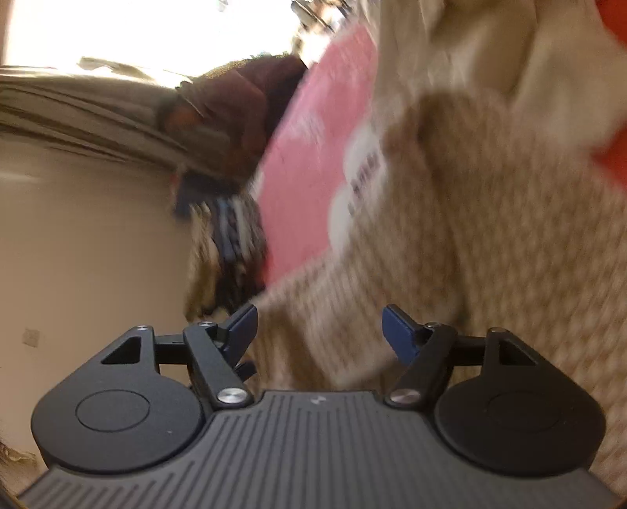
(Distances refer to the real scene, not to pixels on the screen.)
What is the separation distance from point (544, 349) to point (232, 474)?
13.8cm

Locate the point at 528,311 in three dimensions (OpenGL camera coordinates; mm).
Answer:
(103, -27, -113)

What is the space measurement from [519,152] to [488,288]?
75mm

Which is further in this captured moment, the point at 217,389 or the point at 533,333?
the point at 533,333

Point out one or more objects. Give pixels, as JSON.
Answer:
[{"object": "brown garment", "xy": [243, 102]}, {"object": "bedspread", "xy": [314, 157]}]

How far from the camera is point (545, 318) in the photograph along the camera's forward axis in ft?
0.343

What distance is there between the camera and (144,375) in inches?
2.32

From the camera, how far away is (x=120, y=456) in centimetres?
3.4

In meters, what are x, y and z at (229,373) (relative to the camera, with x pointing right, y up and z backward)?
(-0.022, -0.029, -0.065)

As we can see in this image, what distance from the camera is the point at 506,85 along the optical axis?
0.117 m

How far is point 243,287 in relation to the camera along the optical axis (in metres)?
0.617

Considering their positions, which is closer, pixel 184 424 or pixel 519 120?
pixel 184 424

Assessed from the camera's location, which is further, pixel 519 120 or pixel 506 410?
pixel 519 120

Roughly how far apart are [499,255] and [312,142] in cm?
38.6

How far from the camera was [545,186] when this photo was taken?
0.107m

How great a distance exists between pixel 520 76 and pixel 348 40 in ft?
1.269

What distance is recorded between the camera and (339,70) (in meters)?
0.411

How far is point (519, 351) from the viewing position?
2.74 inches
